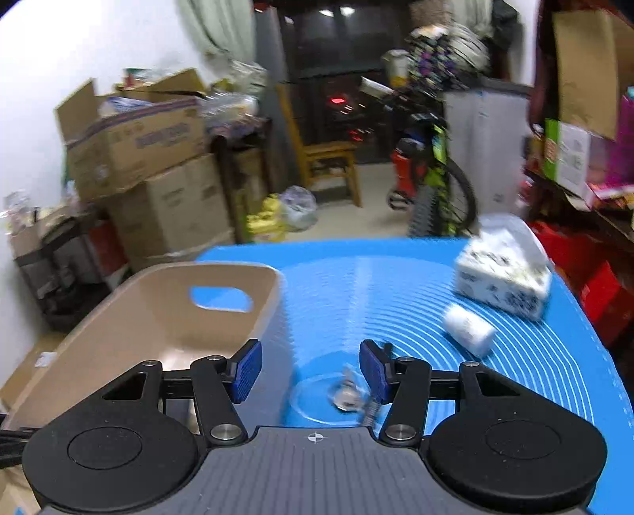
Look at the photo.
In this image, the depth of point (x=498, y=123) is roughly 97.1cm.
In this image, the depth of point (x=298, y=181) is roughly 211.8cm.
In this image, the depth of point (x=551, y=362) is roughly 24.6cm.
In this image, the depth of point (x=376, y=180) is roughly 248.3cm.
In this image, the depth of point (x=78, y=388) is roughly 21.6cm.
